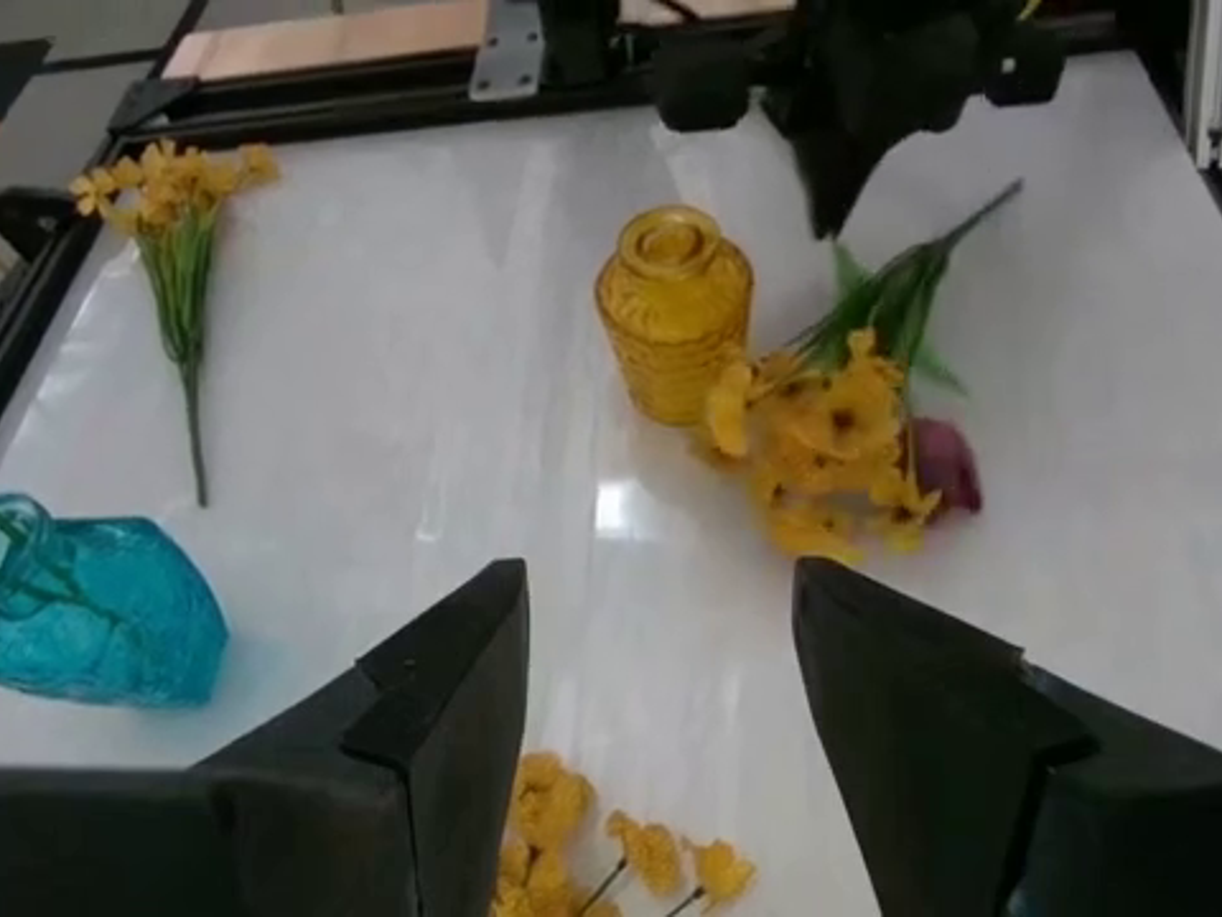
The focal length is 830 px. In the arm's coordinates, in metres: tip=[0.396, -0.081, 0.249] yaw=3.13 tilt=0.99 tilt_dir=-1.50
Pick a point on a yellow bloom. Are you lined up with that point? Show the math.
Yellow bloom: at (647, 841)
Going straight down, the gripper lands at: (699, 908)
Error right in the image ~ -0.017 m
Error up in the image ~ 0.020 m
Image right, in the arm's axes = (cos(yaw), sin(yaw)) = (cos(3.13), sin(3.13)) = (-1.000, 0.012)
Image up, in the arm's axes = (-sin(yaw), cos(yaw)) = (-0.012, -1.000)
Move = error right * image right + error up * image up = -0.017 * (-1.000, 0.012) + 0.020 * (-0.012, -1.000) = (0.017, -0.020) m
Target = tip + move = (0.396, -0.081) + (0.017, -0.020) = (0.413, -0.101) m
Distance to move = sqrt(0.017**2 + (-0.020)**2) = 0.026 m
Lined up (within 0.02 m)? 0.026 >= 0.02, so no
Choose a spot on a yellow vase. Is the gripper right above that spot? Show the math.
Yellow vase: at (675, 276)
Going straight down, the gripper lands at: (699, 908)
Error right in the image ~ 0.009 m, after correcting for the viewing angle (in raw pixels, the point is left of the landing spot)
Error up in the image ~ 0.223 m
Image right, in the arm's axes = (cos(yaw), sin(yaw)) = (cos(3.13), sin(3.13)) = (-1.000, 0.012)
Image up, in the arm's axes = (-sin(yaw), cos(yaw)) = (-0.012, -1.000)
Move = error right * image right + error up * image up = 0.009 * (-1.000, 0.012) + 0.223 * (-0.012, -1.000) = (-0.012, -0.223) m
Target = tip + move = (0.396, -0.081) + (-0.012, -0.223) = (0.384, -0.304) m
Distance to move = sqrt((-0.012)**2 + (-0.223)**2) = 0.223 m
Lined up (within 0.02 m)? 0.223 >= 0.02, so no
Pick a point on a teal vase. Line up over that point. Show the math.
Teal vase: at (95, 627)
Going straight down, the gripper lands at: (699, 908)
Error right in the image ~ -0.226 m
Error up in the image ~ 0.088 m
Image right, in the arm's axes = (cos(yaw), sin(yaw)) = (cos(3.13), sin(3.13)) = (-1.000, 0.012)
Image up, in the arm's axes = (-sin(yaw), cos(yaw)) = (-0.012, -1.000)
Move = error right * image right + error up * image up = -0.226 * (-1.000, 0.012) + 0.088 * (-0.012, -1.000) = (0.225, -0.091) m
Target = tip + move = (0.396, -0.081) + (0.225, -0.091) = (0.621, -0.172) m
Distance to move = sqrt(0.225**2 + (-0.091)**2) = 0.243 m
Lined up before the move (within 0.02 m)? 0.243 >= 0.02, so no
